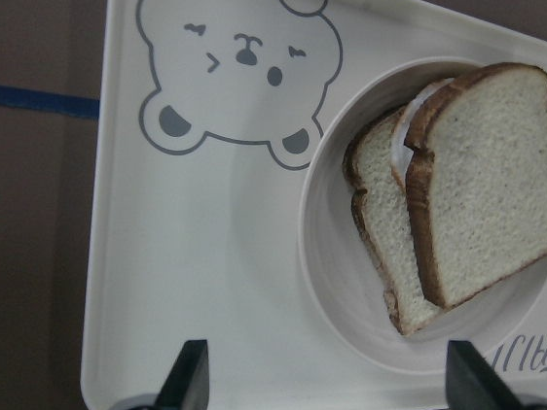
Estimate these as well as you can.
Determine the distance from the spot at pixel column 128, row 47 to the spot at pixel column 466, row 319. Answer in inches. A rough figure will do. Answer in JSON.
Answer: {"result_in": 11}
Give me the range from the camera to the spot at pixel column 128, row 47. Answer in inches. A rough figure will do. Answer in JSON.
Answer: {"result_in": 9}
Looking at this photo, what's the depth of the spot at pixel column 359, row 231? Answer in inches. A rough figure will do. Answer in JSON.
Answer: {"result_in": 11}
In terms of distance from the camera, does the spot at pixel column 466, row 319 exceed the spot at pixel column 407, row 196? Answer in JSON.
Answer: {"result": true}
